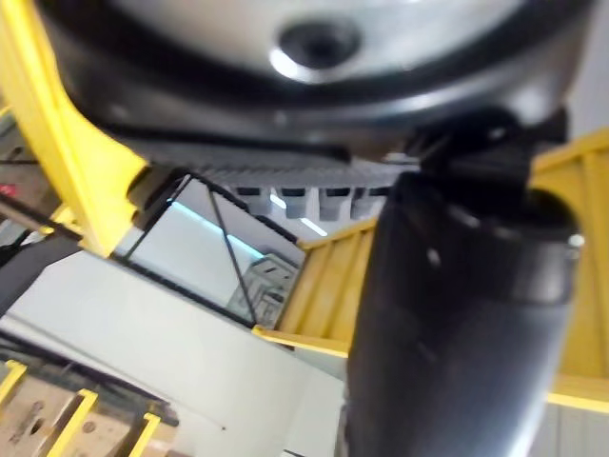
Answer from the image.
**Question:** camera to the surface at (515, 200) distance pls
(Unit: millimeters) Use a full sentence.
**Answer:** The range from the camera to the surface at (515, 200) is 46mm.

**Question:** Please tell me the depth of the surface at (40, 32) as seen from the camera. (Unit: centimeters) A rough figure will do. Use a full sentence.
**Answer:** Looking through the camera, the surface at (40, 32) is about 21cm away.

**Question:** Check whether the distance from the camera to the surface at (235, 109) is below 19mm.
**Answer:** no

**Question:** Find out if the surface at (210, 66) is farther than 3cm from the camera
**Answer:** yes

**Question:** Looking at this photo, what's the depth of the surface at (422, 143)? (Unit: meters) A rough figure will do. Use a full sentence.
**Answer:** Relative to the camera, the surface at (422, 143) sits at a depth of 0.05m.

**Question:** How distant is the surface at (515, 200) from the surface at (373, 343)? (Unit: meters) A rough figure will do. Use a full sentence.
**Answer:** The distance from the surface at (373, 343) to the surface at (515, 200) is 0.04m.

